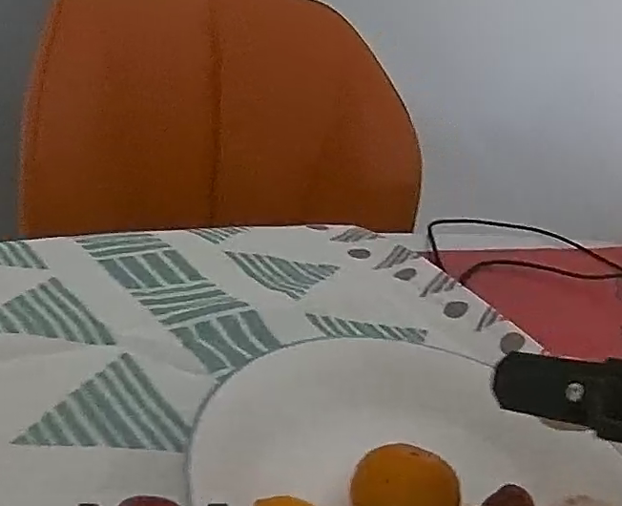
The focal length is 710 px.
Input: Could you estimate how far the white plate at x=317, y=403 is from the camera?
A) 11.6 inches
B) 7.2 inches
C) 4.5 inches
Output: A
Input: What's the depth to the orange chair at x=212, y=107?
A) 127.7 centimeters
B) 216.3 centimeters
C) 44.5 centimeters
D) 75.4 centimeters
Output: D
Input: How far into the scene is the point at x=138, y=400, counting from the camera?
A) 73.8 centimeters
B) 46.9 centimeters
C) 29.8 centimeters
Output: C
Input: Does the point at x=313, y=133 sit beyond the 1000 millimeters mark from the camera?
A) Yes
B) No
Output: B
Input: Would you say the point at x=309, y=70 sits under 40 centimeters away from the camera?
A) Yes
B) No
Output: B
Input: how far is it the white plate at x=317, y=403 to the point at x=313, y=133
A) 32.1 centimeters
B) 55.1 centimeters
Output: B
